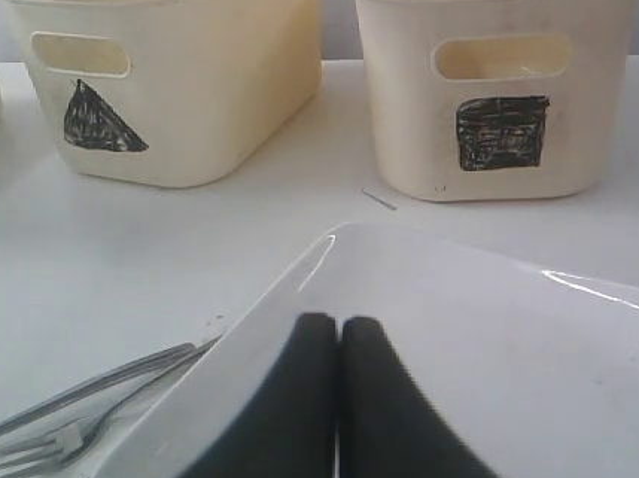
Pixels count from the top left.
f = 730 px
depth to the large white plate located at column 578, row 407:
33.8 cm
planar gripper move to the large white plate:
11.3 cm right, 14.9 cm down
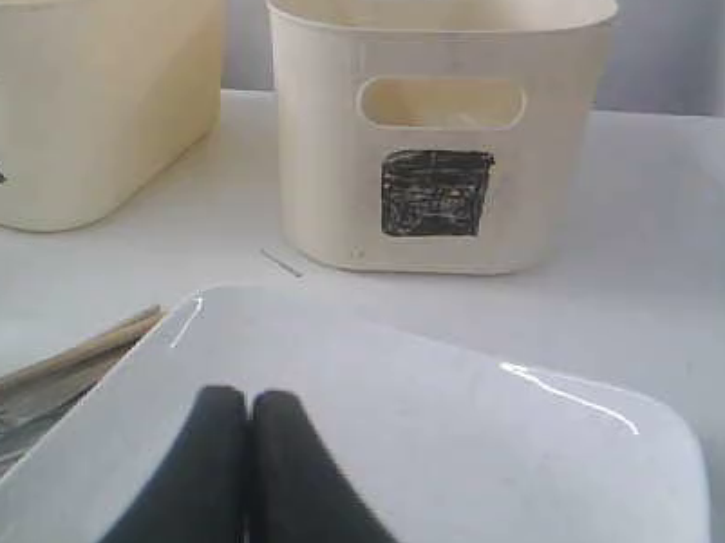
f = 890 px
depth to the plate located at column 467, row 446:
35.4 cm
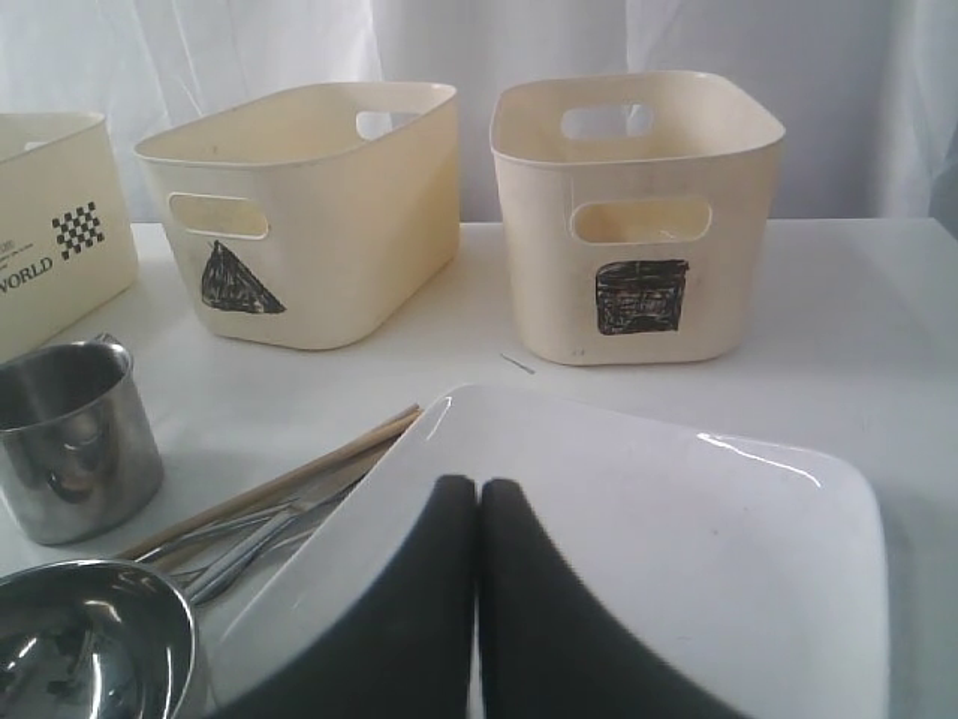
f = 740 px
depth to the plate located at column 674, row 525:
34.1 cm
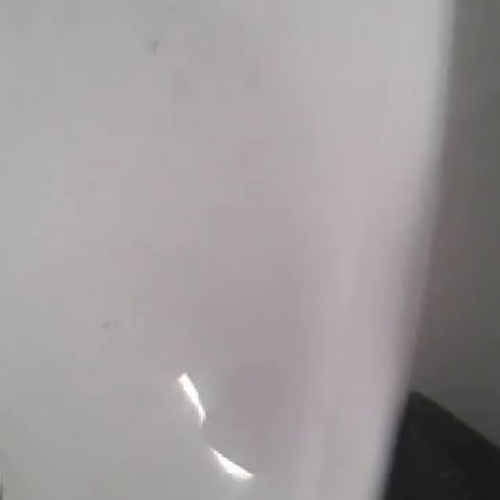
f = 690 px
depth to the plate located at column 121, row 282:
15.7 cm
